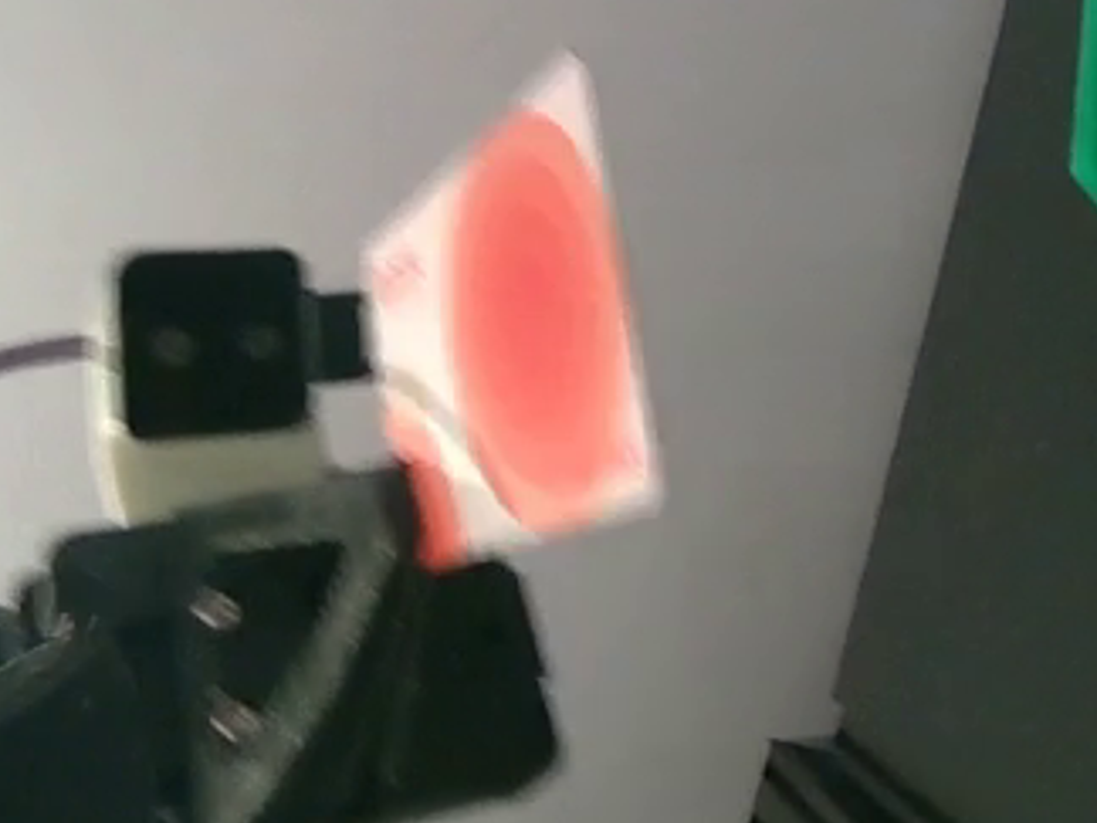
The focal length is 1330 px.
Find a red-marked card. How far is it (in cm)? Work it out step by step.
Pixel: (502, 313)
Edges: (469, 151), (540, 541)
Apparent size = √((540 − 469)² + (541 − 151)²) = 396 px
Real size ≈ 5.3 cm
Distance = focal length × real size ÷ apparent size = 1330 × 5.3 ÷ 396 = 17.8 cm
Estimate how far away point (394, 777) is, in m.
0.235
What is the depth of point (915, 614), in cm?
62.1
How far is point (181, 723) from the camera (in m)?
0.248
